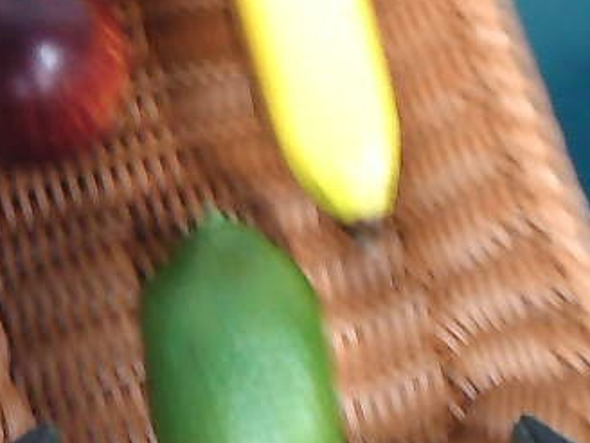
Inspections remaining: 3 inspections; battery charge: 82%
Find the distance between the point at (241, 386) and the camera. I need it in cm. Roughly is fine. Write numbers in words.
Twenty centimetres

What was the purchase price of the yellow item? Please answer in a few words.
The photo cannot show that.

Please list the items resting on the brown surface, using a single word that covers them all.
Produce

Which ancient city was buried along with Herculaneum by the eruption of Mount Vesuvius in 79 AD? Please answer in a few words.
The city of Pompeii.

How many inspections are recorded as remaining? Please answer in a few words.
3 inspections.

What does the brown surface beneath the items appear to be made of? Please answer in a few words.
Woven wicker.

